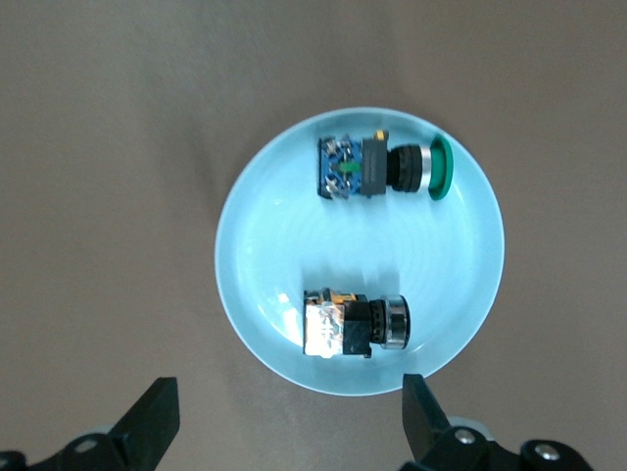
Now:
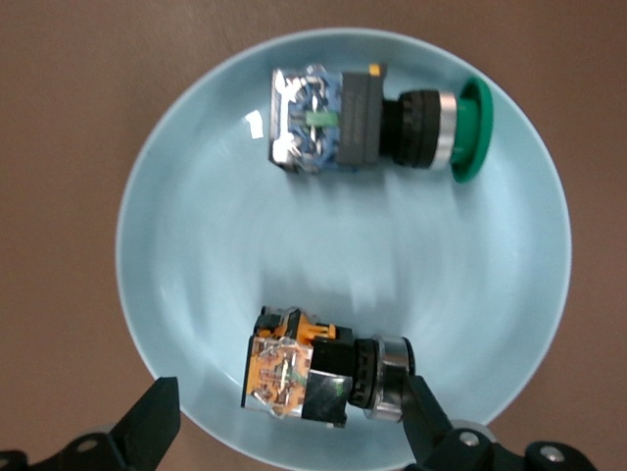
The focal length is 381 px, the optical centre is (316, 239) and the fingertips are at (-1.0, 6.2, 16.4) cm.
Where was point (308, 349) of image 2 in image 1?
[341, 307]
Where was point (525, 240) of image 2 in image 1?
[477, 235]
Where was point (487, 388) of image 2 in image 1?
[458, 329]
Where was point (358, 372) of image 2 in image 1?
[374, 323]
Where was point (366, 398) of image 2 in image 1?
[381, 337]
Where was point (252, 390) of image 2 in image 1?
[309, 337]
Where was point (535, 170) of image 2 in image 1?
[480, 191]
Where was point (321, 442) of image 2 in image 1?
[352, 373]
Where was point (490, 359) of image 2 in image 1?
[458, 311]
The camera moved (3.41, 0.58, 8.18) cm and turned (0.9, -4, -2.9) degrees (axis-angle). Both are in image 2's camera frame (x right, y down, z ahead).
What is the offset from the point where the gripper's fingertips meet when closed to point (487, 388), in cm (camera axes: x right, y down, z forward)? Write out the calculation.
Same point in image 1: (458, 329)
Lens distortion: small
Without the rotation = (458, 329) rotated by (-0.9, 4, 2.9) degrees = (485, 346)
Parallax in y = 346 − 388 = -42 px
Pixels from centre = 346 − 239 = 107 px
Depth = (focal length × move down − pixels from centre × move ahead) / parallax = (381 × 0.58 − 107 × 8.18) / (-42) = (220.98 − 875.26) / (-42) = -654.28 / (-42) = 15.6 cm
Right of the camera = (x − centre x) × depth / focal length = (487 − 316) × 15.6 / 381 = 7.0 cm
Down from the camera = (y − centre y) × depth / focal length = (388 − 239) × 15.6 / 381 = 6.1 cm
From the fingertips = (right, down, depth) − fingertips = (7.0, 6.1, 15.6) − (-1.0, 6.2, 16.4) = (8.0, -0.1, -0.8) cm
Between the fingers? no
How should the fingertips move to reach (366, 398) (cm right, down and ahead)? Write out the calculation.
Same point in image 1: (381, 337)
Lens distortion: small
Without the rotation = (381, 337) rotated by (-0.9, 4, 2.9) degrees = (404, 349)
Parallax in y = 349 − 398 = -49 px
Pixels from centre = 349 − 239 = 110 px
Depth = (focal length × move down − pixels from centre × move ahead) / parallax = (381 × 0.58 − 110 × 8.18) / (-49) = (220.98 − 899.8) / (-49) = -678.82 / (-49) = 13.9 cm
Right of the camera = (x − centre x) × depth / focal length = (366 − 316) × 13.9 / 381 = 1.8 cm
Down from the camera = (y − centre y) × depth / focal length = (398 − 239) × 13.9 / 381 = 5.8 cm
From the fingertips = (right, down, depth) − fingertips = (1.8, 5.8, 13.9) − (-1.0, 6.2, 16.4) = (2.8, -0.4, -2.5) cm
Between the fingers? maybe
